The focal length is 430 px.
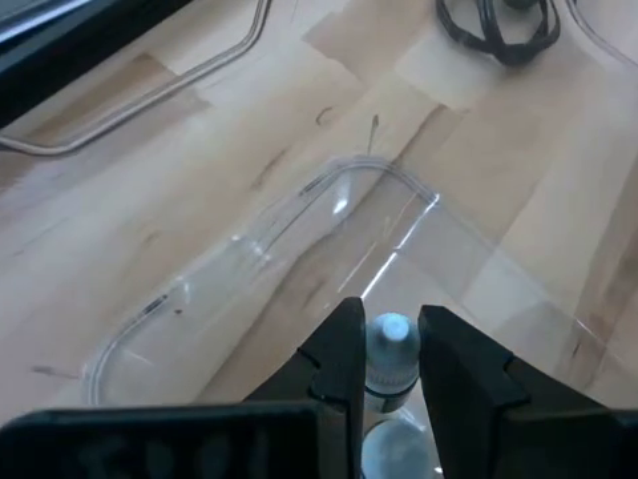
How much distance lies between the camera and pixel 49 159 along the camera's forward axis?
17.3cm

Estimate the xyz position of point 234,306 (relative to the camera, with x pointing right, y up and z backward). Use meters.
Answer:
(-0.029, -0.023, -0.152)

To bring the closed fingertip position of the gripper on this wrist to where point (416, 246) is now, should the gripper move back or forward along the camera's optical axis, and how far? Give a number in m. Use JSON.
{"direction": "forward", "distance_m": 0.055}

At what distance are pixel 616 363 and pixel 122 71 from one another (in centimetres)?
22.9

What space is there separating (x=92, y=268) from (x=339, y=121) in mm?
110

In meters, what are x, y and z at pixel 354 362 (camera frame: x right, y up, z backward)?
(0.006, -0.021, -0.072)

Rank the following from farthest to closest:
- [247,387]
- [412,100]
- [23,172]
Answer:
[412,100]
[23,172]
[247,387]

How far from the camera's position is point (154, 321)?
0.15 m

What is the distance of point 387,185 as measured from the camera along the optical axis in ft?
0.57

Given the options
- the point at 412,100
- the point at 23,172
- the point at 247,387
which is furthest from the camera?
the point at 412,100

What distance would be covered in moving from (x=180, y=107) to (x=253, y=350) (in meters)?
0.11

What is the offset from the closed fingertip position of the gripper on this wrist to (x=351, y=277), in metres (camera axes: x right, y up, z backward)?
(-0.008, 0.006, -0.050)

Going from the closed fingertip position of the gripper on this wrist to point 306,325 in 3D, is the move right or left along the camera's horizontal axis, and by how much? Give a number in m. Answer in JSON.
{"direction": "left", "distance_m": 0.024}

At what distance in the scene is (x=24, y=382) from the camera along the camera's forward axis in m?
0.14

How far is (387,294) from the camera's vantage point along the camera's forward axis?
155mm

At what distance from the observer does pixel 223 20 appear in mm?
204

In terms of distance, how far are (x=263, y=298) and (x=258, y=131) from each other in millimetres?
72

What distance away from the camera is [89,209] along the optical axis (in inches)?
6.51

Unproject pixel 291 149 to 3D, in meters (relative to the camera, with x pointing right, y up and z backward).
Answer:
(-0.011, 0.037, -0.179)

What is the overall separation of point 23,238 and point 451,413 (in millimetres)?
157

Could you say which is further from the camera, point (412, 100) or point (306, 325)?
point (412, 100)

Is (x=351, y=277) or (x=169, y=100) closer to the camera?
(x=351, y=277)

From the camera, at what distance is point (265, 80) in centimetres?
19.2

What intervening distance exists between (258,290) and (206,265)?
2.1cm

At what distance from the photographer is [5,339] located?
0.481 feet

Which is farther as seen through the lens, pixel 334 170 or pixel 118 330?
pixel 334 170

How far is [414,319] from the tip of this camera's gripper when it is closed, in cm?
4.7
